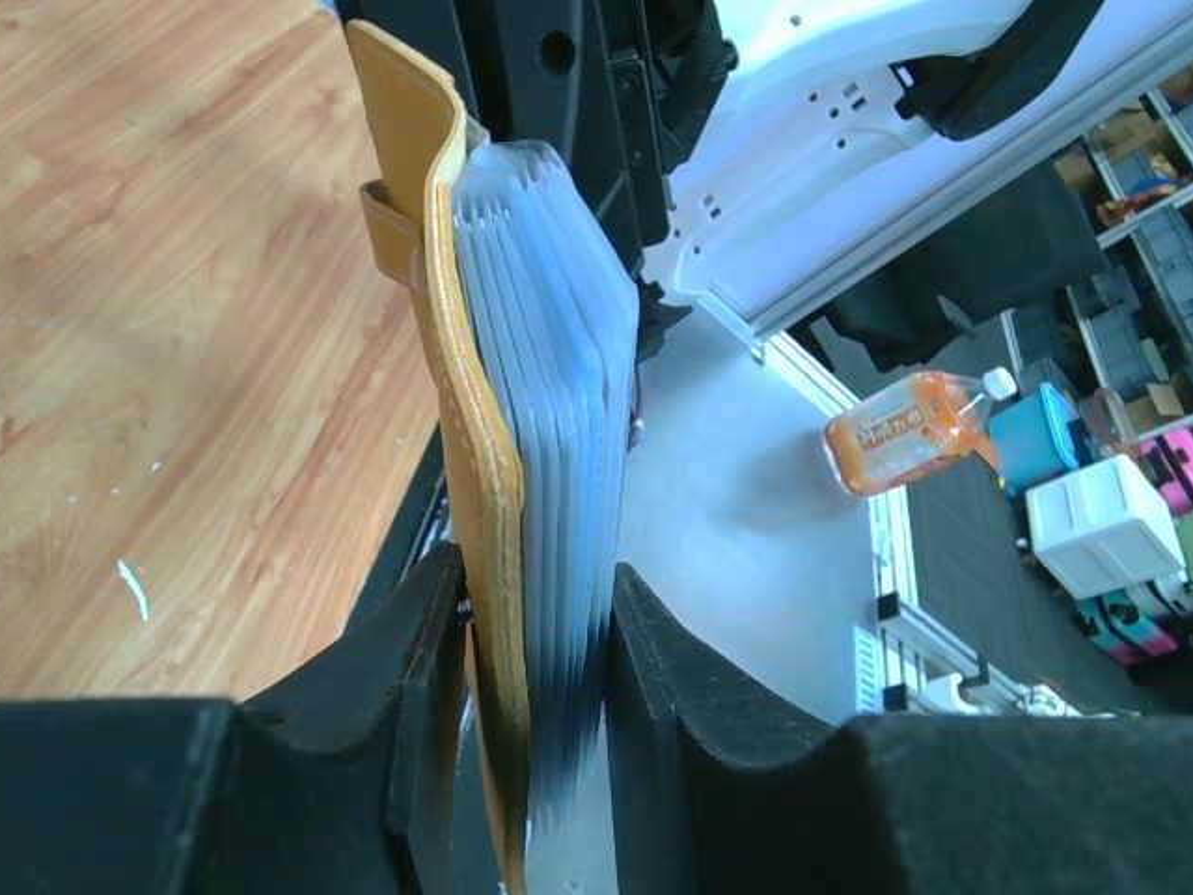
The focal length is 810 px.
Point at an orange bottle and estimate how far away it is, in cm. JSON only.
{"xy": [919, 424], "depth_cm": 85.6}
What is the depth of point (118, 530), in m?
0.418
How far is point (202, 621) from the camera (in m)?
0.424
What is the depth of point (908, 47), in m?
0.373
